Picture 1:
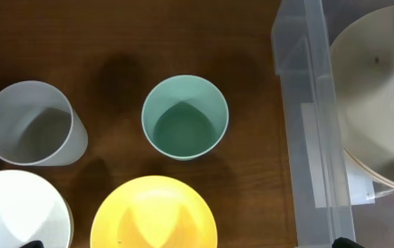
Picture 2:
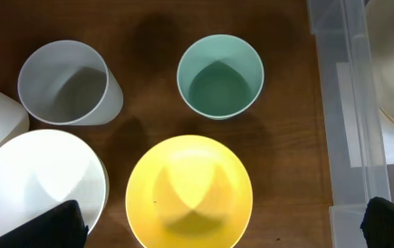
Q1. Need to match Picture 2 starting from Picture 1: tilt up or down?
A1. down

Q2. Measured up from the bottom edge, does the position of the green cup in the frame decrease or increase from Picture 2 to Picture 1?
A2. decrease

